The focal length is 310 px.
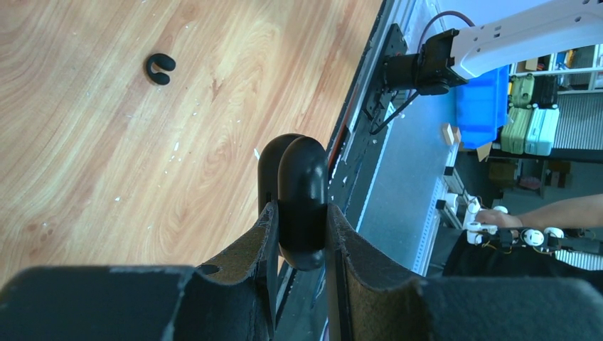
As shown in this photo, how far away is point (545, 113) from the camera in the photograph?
3502mm

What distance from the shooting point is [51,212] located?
9.13 inches

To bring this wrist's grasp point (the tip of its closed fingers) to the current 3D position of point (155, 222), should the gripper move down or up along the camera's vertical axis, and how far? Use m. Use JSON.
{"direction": "down", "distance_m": 0.030}

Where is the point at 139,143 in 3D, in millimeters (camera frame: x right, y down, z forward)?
(-150, -27, 274)

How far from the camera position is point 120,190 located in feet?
0.875

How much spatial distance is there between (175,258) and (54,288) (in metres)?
0.309

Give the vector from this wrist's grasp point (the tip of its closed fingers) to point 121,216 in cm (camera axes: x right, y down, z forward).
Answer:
(-16.3, 2.0, 12.0)

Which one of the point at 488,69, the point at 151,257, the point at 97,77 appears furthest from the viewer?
the point at 488,69

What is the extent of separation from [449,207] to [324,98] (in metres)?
0.661

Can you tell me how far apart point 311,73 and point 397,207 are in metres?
0.394

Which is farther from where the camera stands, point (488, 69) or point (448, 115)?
point (448, 115)

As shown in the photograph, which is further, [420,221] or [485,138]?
[485,138]

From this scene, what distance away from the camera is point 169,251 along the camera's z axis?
30.6 centimetres

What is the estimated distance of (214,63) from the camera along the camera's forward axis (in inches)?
12.66

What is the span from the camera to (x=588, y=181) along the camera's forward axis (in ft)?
12.170

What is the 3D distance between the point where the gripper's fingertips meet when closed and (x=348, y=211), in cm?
40.4

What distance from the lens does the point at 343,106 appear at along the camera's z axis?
1.658 feet

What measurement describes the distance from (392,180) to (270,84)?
0.381 meters

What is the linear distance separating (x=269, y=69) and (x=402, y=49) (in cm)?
36.0

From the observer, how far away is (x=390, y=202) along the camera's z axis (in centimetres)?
66.9

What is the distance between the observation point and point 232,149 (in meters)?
0.351

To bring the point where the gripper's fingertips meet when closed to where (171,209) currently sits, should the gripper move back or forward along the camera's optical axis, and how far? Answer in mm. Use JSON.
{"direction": "forward", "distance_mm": 153}

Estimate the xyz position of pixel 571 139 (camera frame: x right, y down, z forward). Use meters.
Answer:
(3.043, -0.390, 3.498)

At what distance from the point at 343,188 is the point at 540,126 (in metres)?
3.974

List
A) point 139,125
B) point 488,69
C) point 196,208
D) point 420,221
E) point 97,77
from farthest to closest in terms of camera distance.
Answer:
point 420,221 → point 488,69 → point 196,208 → point 139,125 → point 97,77

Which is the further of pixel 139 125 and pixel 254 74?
pixel 254 74

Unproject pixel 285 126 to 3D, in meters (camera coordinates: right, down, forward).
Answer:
(-0.028, -0.062, 0.409)
